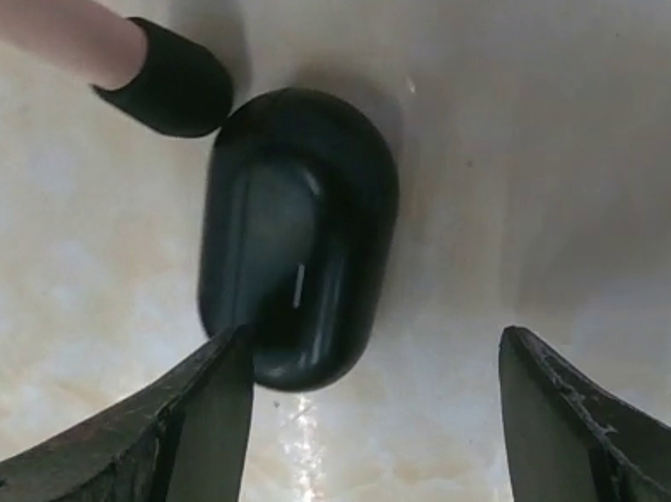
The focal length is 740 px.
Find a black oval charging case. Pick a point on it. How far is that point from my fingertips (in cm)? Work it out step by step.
Where the fingertips would meet: pixel (376, 343), depth ≈ 14.9 cm
Black oval charging case: pixel (303, 166), depth ≈ 13.6 cm
Ahead = object depth − fingertip depth = 13.6 − 14.9 = -1.3 cm
Right of the fingertips ≈ -1.3 cm
Down from the fingertips ≈ -3.4 cm
Distance = √(ahead² + right² + down²) = √((-1.3)² + (-1.3)² + (-3.4)²) = 3.9 cm
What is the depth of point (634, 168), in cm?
13.7
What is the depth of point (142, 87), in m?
0.136
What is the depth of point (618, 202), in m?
0.140
